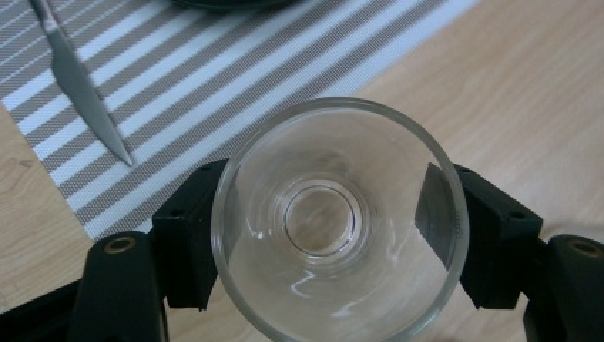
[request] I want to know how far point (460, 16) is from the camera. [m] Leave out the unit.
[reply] 0.222
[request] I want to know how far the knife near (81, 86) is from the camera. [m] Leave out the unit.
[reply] 0.218
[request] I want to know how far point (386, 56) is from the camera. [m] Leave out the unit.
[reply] 0.219
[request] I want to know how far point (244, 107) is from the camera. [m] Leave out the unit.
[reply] 0.216
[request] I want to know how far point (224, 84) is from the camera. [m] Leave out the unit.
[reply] 0.218
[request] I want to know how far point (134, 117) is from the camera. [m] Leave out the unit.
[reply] 0.216
